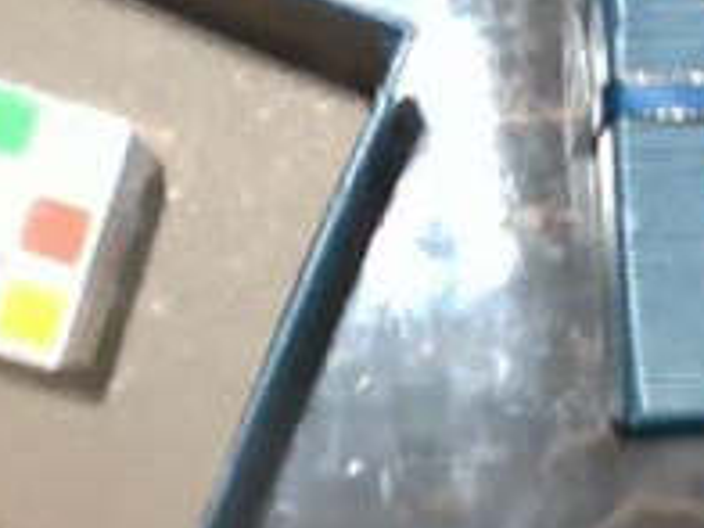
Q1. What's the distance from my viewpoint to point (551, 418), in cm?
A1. 40.8 cm

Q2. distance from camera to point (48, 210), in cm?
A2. 35.5 cm

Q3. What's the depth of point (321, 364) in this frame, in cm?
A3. 41.0 cm

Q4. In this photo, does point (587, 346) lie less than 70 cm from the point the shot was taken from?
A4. yes

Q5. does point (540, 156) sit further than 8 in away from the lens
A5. yes

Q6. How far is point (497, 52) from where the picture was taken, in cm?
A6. 41.6 cm

